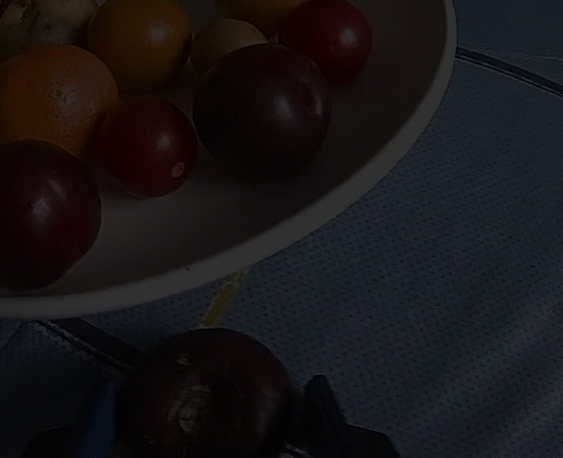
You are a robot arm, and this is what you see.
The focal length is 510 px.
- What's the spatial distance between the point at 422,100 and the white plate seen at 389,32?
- 2.3 inches or so.
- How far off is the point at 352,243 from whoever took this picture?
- 6.0 inches.
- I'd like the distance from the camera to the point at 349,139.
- I'd say 5.8 inches.
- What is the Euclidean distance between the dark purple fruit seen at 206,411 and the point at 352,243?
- Close to 2.7 inches.
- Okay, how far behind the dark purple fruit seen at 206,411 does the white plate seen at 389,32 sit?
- The white plate seen at 389,32 is farther by 2.6 inches.
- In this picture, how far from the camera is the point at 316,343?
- It's about 5.4 inches away.
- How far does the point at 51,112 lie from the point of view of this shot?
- It's 5.3 inches away.
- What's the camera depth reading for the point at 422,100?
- Approximately 5.2 inches.
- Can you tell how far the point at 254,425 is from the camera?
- It's roughly 4.2 inches from the lens.
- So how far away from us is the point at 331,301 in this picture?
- About 5.6 inches.
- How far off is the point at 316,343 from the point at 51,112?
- 4.0 inches or so.
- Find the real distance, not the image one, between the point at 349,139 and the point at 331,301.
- Roughly 1.9 inches.
